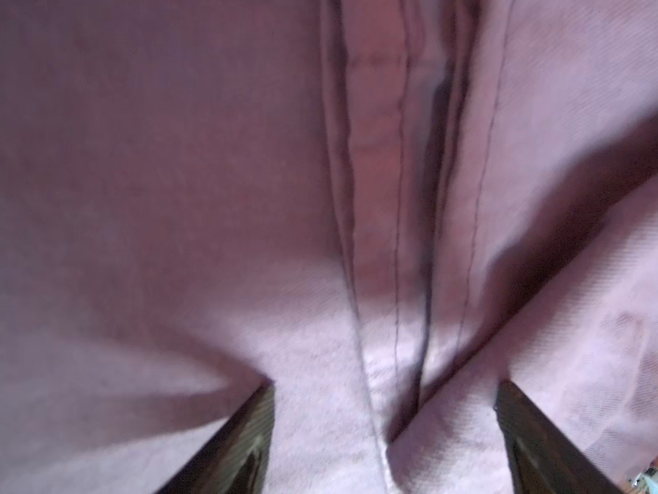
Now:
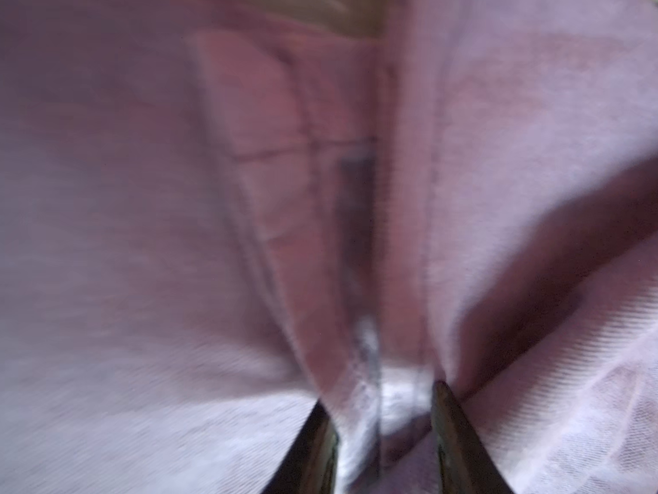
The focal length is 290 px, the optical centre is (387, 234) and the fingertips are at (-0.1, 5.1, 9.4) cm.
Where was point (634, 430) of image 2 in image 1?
[642, 381]
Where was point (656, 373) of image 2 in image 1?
[657, 327]
